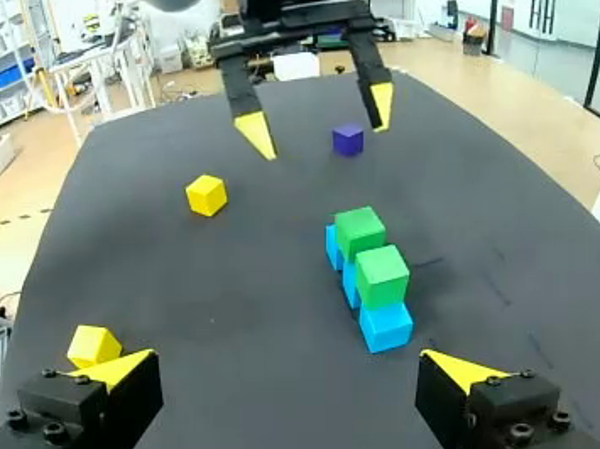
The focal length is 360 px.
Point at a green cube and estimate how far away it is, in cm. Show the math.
Position in the image: (382, 269)
Endpoints: (375, 249), (389, 304)
Apparent size = sqrt((389 - 375)**2 + (304 - 249)**2) = 57 px
Physical size ~ 4.0 cm
Distance = focal length * physical size / apparent size = 360 * 4.0 / 57 = 25.3 cm
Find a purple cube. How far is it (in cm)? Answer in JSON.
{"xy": [349, 140], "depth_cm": 44.0}
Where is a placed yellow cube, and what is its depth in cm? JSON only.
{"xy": [93, 345], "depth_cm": 22.6}
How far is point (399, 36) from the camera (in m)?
3.802
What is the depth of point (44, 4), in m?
2.408
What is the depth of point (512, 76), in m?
2.982
